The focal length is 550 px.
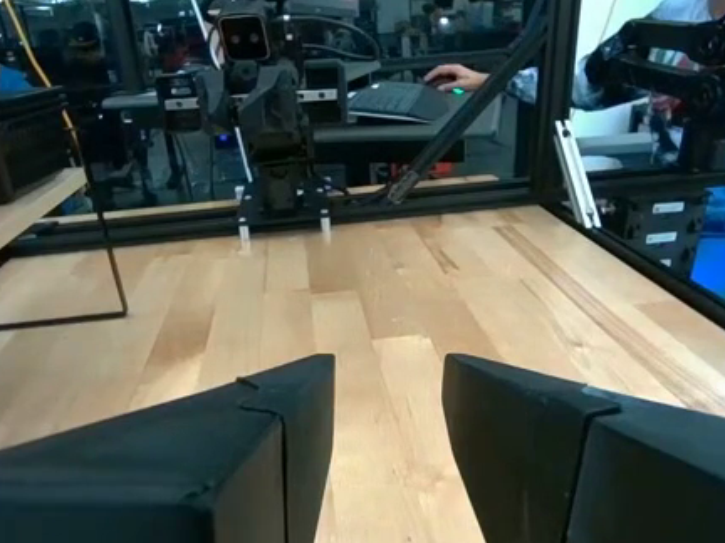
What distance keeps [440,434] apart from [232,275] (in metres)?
0.354

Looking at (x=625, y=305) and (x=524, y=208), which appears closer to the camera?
(x=625, y=305)

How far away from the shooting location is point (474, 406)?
0.089 m

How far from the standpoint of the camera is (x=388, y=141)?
3.237 ft

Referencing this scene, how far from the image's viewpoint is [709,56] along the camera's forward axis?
26.96 inches

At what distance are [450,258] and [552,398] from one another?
579 millimetres

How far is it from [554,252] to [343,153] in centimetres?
47.5

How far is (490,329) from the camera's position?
1.573 feet

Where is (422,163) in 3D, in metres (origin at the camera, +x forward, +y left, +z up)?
(0.776, -0.083, 0.152)

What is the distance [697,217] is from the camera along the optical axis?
824 mm

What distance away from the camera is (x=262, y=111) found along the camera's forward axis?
0.539 meters

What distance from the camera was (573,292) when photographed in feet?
1.776

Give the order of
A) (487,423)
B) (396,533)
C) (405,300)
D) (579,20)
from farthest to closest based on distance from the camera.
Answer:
(579,20)
(405,300)
(396,533)
(487,423)

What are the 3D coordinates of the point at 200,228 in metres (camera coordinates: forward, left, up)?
(0.744, 0.224, 0.059)

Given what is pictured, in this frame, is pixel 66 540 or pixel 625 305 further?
pixel 625 305

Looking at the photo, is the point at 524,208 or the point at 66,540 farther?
the point at 524,208

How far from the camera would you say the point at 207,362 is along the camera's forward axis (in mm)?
448

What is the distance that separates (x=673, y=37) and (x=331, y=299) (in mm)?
579

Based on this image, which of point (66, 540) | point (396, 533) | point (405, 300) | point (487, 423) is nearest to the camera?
point (66, 540)

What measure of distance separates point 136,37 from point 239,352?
35.92 inches

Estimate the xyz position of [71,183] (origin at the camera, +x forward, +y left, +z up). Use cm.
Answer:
(44.7, 24.5, 7.4)

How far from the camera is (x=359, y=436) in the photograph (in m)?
0.357

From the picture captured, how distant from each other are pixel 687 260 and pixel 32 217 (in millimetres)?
875
